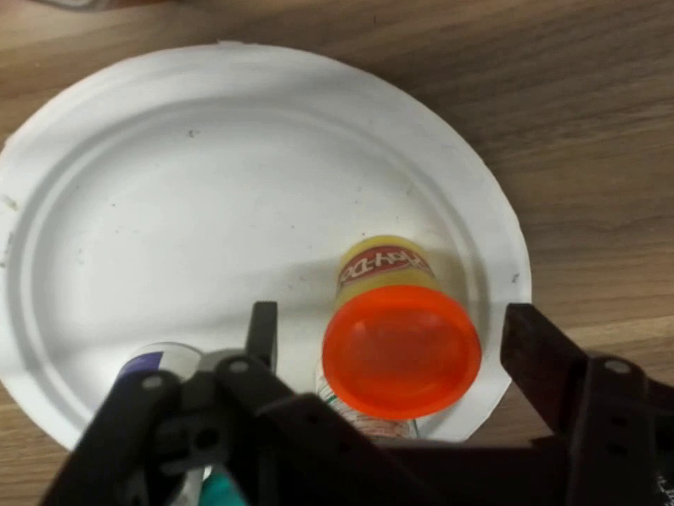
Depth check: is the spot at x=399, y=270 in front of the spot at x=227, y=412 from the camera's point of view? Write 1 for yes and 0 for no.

0

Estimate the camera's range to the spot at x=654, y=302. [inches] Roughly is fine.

9

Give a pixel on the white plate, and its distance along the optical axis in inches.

x=196, y=189, 8 inches

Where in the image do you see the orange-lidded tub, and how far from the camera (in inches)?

x=399, y=344, 6 inches

